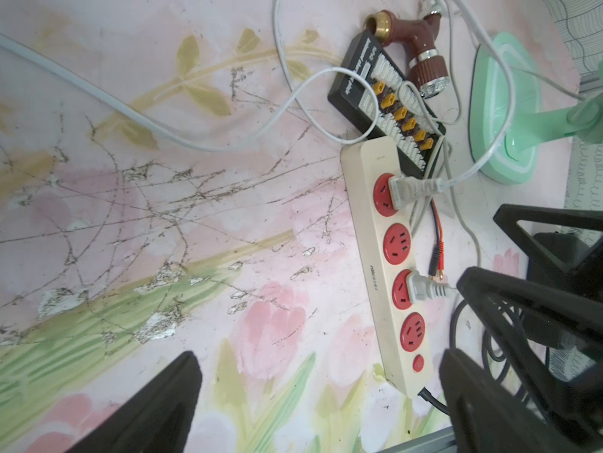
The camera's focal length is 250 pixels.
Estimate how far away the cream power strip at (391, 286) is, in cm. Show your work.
True span ≈ 24.7 cm
Opposite edges: (366, 141), (411, 397)
Apparent span = √((411 - 366)² + (397 - 141)²) = 260 px
Depth = focal length · true span / apparent span = 250 · 24.7 / 260 = 23.8 cm
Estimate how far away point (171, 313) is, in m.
0.17
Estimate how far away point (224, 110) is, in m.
0.18
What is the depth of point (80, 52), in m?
0.14
